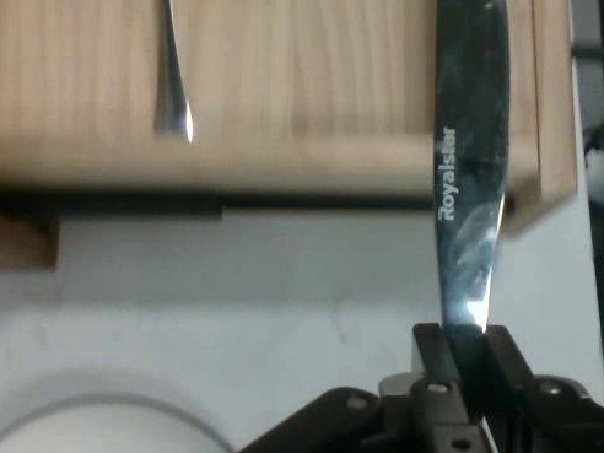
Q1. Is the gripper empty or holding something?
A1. Holding something

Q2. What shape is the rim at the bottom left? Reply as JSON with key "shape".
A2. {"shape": "round"}

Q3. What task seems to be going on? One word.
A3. Tidying

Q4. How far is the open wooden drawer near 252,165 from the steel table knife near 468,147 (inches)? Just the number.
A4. 7.6

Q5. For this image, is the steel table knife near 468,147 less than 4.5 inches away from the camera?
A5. no

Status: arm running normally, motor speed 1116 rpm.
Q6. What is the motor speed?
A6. 1116 rpm

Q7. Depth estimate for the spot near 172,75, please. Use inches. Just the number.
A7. 17.6

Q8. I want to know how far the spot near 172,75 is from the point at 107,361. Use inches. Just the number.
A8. 6.7

